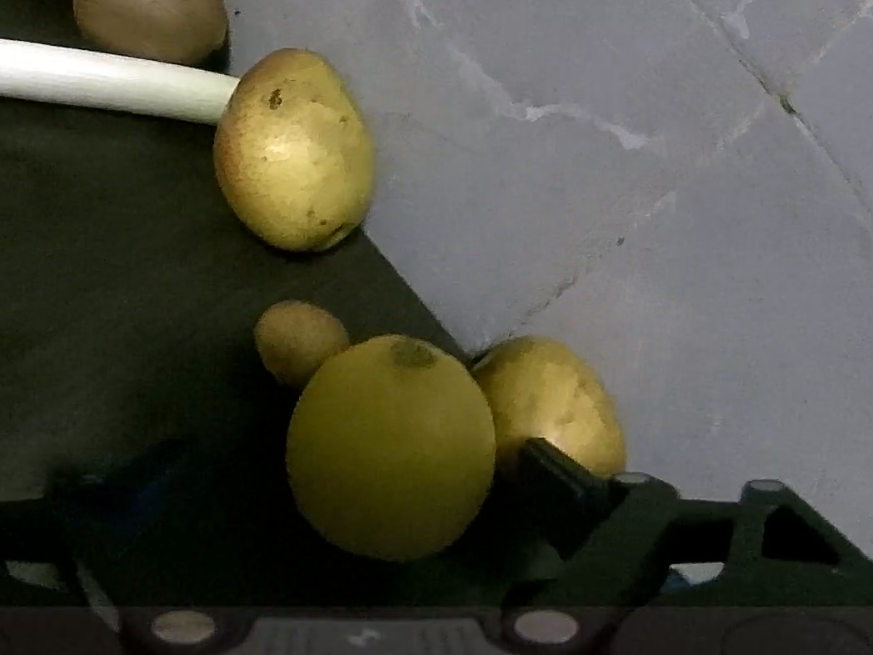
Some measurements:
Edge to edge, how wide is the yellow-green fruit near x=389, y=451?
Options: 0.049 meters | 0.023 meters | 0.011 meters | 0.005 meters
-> 0.049 meters
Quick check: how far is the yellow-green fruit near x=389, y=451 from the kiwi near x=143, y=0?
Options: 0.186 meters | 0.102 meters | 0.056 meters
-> 0.186 meters
